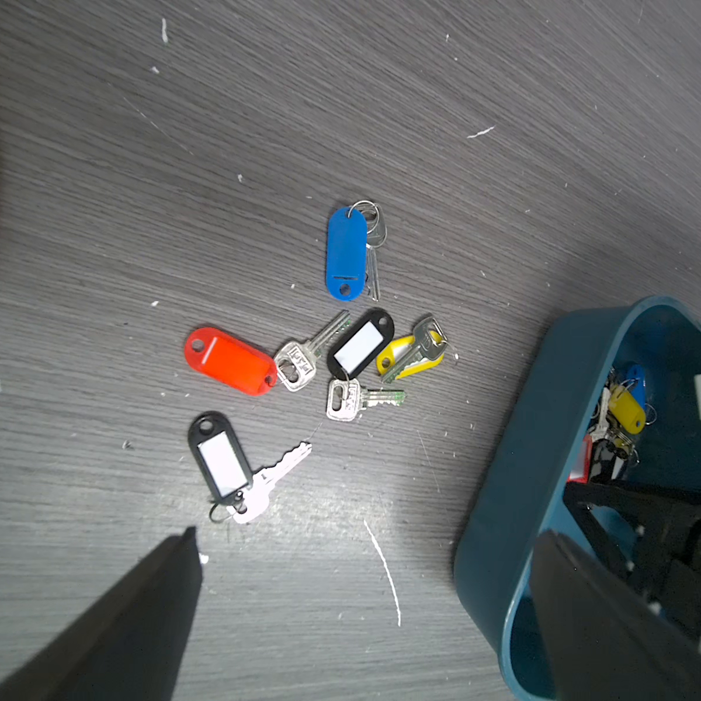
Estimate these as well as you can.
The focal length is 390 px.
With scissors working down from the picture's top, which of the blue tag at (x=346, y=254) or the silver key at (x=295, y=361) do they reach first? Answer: the blue tag
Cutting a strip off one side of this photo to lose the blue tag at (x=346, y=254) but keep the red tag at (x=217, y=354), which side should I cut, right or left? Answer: right
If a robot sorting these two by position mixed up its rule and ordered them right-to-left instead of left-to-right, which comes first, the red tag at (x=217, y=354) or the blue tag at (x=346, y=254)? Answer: the blue tag
